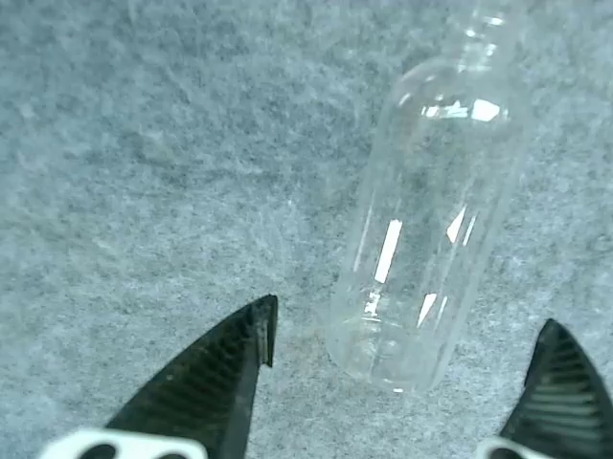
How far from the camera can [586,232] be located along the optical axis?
0.505 ft

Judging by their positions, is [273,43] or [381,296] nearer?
[273,43]

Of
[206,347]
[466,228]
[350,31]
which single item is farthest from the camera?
[466,228]

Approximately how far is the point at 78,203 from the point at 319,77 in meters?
0.090

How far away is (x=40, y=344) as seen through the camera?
16.4 cm

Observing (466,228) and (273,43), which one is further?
(466,228)

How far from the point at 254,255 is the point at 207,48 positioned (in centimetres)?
6.9

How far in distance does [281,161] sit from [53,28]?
78mm

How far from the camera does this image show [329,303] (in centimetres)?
16.1

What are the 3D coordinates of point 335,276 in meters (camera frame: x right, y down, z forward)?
(0.007, 0.017, 0.158)

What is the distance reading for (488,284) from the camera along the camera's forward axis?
160mm

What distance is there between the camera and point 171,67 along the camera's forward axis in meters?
0.133

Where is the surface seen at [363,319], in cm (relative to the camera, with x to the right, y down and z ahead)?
(1.7, 3.4, 16.3)

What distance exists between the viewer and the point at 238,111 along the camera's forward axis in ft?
0.452

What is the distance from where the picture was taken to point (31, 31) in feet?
0.422

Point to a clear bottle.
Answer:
(431, 191)

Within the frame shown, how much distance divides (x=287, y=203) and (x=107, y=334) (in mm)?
86

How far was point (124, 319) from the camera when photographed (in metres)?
0.162
